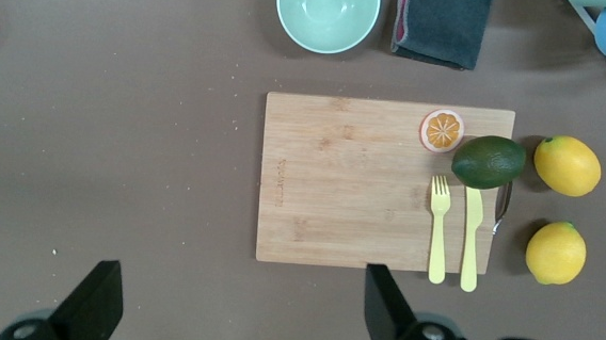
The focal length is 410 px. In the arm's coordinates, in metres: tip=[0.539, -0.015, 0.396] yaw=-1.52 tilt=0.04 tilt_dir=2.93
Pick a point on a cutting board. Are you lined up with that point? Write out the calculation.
Cutting board: pixel (349, 170)
Where the gripper would land: (266, 122)
Error right in the picture ≈ 0.110 m
Error up in the picture ≈ -0.066 m
Picture right, in the arm's axes = (cos(yaw), sin(yaw)) = (cos(-1.52), sin(-1.52)) = (0.051, -0.999)
Picture up, in the arm's axes = (-sin(yaw), cos(yaw)) = (0.999, 0.051)
Move = error right × picture right + error up × picture up = 0.110 × (0.051, -0.999) + (-0.066) × (0.999, 0.051) = (-0.060, -0.113) m
New position = tip + move = (0.539, -0.015) + (-0.060, -0.113) = (0.479, -0.128) m
Distance to move = √((-0.060)² + (-0.113)²) = 0.128 m
Lined up (within 0.02 m)? 0.128 ≥ 0.02, so no
